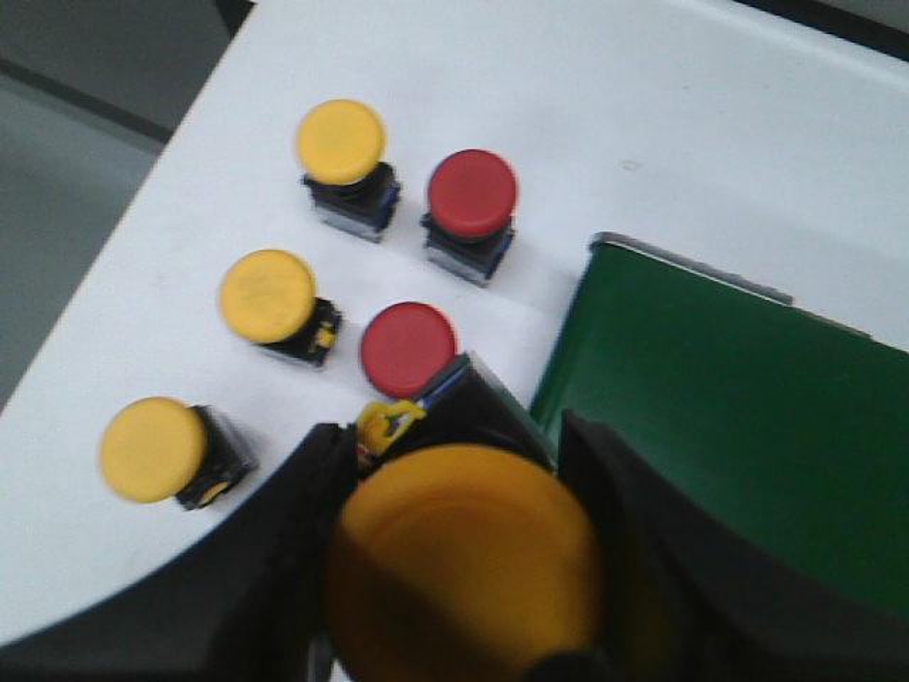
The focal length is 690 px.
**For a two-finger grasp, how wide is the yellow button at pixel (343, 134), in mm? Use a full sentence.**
The width across the yellow button at pixel (343, 134) works out to 36 millimeters.

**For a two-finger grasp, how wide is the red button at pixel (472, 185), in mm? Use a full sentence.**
The width across the red button at pixel (472, 185) works out to 36 millimeters.

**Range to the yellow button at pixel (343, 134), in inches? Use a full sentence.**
The z-distance from the camera to the yellow button at pixel (343, 134) is 11.5 inches.

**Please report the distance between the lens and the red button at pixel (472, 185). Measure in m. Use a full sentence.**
The camera sees the red button at pixel (472, 185) at a depth of 0.287 meters.

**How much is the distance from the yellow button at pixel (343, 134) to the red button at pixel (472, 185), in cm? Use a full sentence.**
The yellow button at pixel (343, 134) and the red button at pixel (472, 185) are 5.9 centimeters apart.

